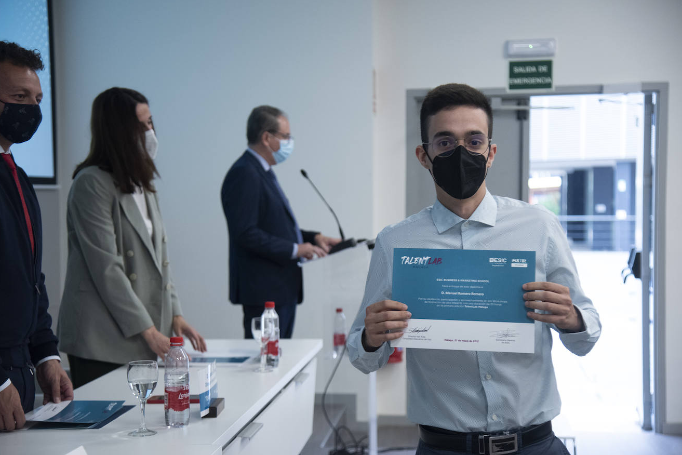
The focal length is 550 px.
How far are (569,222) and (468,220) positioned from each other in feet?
49.2

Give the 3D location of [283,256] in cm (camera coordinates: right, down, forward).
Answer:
(-30, 15, 284)

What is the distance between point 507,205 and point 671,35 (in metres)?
3.37

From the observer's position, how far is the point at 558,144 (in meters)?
12.5

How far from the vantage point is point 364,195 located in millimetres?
3934

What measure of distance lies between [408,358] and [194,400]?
69 cm

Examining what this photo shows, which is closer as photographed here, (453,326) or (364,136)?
(453,326)

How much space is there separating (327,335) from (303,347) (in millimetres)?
511

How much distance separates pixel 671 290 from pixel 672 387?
0.68 metres

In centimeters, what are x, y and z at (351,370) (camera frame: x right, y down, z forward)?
(6, 76, 292)

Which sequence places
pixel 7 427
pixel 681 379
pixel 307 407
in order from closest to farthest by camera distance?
pixel 7 427 < pixel 307 407 < pixel 681 379

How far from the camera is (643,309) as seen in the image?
13.0 feet

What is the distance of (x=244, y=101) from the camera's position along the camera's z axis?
4026 mm

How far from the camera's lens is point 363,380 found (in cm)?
292

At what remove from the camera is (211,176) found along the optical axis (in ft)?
13.4

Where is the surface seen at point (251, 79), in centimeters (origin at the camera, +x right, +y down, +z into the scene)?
(-65, -108, 402)

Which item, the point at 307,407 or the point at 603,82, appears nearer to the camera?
the point at 307,407

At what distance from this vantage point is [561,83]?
3.88 meters

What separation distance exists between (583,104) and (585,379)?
8.70 m

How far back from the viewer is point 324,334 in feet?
9.95

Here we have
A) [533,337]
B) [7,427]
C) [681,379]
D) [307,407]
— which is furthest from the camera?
[681,379]

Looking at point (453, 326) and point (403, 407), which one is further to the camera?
point (403, 407)

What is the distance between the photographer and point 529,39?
3.86m
